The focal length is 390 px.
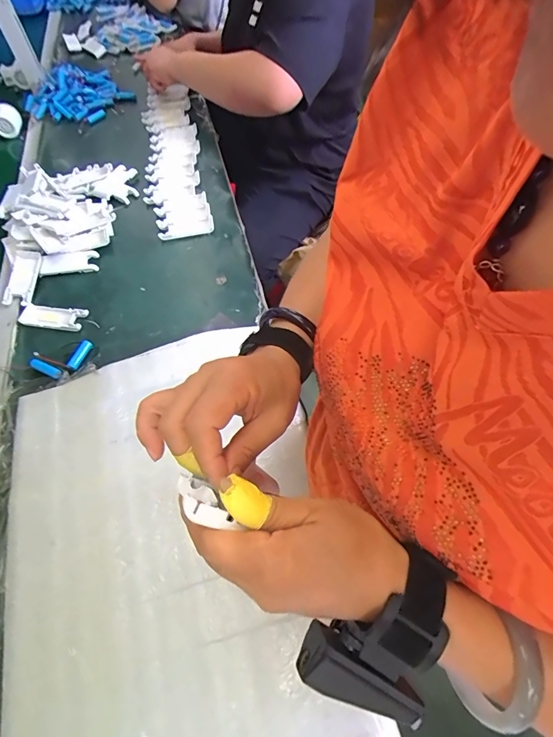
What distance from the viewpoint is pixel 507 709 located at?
0.20 metres

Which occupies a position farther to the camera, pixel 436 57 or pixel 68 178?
pixel 68 178

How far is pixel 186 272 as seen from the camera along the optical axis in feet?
2.25

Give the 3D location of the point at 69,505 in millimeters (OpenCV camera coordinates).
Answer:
(-255, 169, 473)

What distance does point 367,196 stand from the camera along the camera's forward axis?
0.24 m

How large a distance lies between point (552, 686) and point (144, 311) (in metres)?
0.63

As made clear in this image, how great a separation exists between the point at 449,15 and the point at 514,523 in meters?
0.25

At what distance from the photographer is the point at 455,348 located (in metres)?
0.20

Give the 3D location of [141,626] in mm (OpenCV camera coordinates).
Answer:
(-145, 276, 412)

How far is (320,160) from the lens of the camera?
105.5cm

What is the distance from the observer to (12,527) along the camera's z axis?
46.0cm

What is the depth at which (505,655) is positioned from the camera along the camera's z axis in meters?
0.20

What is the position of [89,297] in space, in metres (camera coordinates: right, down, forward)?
(-0.322, -0.121, 0.661)

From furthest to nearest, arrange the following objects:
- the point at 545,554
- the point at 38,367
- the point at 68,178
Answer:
the point at 68,178
the point at 38,367
the point at 545,554

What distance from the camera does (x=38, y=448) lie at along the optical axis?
0.51 metres

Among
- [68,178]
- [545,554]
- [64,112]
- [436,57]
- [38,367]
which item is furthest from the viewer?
[64,112]

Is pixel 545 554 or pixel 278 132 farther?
pixel 278 132

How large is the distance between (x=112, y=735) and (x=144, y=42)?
1588 mm

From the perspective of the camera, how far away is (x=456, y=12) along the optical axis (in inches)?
7.64

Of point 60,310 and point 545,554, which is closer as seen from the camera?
point 545,554

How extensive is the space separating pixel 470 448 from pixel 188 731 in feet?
1.31

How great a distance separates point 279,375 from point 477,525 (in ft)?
0.48

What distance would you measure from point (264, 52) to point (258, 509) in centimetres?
89.2
